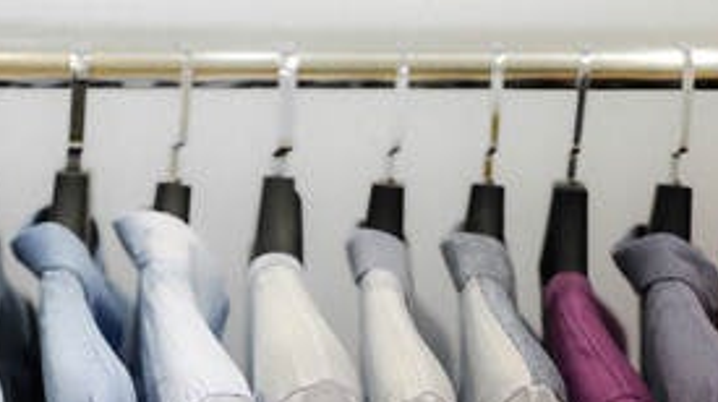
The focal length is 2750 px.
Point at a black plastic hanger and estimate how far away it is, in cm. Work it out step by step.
Position in the image: (570, 202)
Edge pixels: (560, 272), (586, 53)
Size in the image = √((586 − 560)² + (272 − 53)²) = 221 px
Physical size ≈ 13.7 cm
Depth = focal length × physical size ÷ size in the image = 2750 × 13.7 ÷ 221 = 170.5 cm
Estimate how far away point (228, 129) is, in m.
1.999
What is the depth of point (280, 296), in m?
1.611
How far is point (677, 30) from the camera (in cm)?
200.7
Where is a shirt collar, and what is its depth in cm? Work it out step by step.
Position in the image: (176, 257)
Edge pixels: (124, 215), (225, 304)
Size in the image = √((225 − 124)² + (304 − 215)²) = 135 px
Physical size ≈ 8.1 cm
Depth = focal length × physical size ÷ size in the image = 2750 × 8.1 ÷ 135 = 165.0 cm
